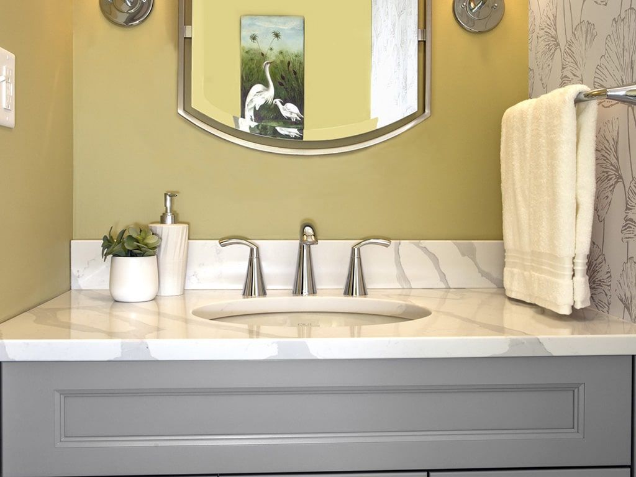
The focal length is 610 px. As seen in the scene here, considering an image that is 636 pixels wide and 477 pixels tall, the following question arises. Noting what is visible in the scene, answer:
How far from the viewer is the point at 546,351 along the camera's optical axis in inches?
37.5

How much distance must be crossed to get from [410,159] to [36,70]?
84 cm

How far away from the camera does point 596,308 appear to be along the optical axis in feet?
3.99

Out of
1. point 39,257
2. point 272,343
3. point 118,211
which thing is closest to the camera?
point 272,343

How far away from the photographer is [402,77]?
58.5 inches

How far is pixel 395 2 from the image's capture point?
1478 millimetres

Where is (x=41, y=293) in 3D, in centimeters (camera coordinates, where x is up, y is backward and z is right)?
(-11, -123, -55)

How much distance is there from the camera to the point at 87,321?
106 cm

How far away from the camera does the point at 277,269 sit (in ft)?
4.80

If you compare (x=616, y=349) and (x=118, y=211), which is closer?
(x=616, y=349)

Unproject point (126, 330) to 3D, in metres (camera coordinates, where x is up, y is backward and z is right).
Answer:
(-0.15, -0.99, -0.31)

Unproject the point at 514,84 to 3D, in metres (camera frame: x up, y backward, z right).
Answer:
(0.38, -1.52, 0.49)

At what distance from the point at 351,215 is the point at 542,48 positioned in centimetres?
59

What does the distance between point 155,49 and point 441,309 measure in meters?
0.89

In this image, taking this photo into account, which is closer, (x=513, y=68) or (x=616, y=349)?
(x=616, y=349)

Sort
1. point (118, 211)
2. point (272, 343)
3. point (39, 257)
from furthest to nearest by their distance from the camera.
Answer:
point (118, 211), point (39, 257), point (272, 343)

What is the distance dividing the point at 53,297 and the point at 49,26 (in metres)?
0.57

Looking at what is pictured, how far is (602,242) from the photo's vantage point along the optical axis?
119 centimetres

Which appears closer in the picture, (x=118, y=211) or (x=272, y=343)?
(x=272, y=343)

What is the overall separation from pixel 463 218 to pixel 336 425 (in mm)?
734

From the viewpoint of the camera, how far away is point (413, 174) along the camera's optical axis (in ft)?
4.93

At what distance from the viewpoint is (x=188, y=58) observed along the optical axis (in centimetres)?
145

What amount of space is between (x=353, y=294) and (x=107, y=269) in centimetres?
57
